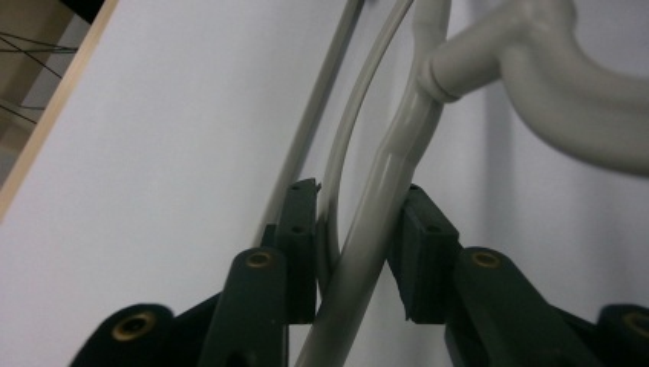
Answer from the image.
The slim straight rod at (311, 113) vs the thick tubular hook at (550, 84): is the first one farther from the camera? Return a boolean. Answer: true
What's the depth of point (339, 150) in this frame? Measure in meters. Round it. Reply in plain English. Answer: The distance between the lens and point (339, 150) is 0.16 m.
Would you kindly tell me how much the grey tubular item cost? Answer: Sorry, I can't tell its price.
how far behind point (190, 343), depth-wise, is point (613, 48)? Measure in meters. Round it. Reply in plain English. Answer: Taking point (190, 343) as the reference, point (613, 48) is farther away by 0.07 m.
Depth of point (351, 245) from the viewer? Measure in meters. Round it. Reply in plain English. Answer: From the lens, point (351, 245) is about 0.09 m away.
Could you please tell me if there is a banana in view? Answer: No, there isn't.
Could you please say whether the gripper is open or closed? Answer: It looks mostly closed, with its dark fingers on either side of some grey tubing.
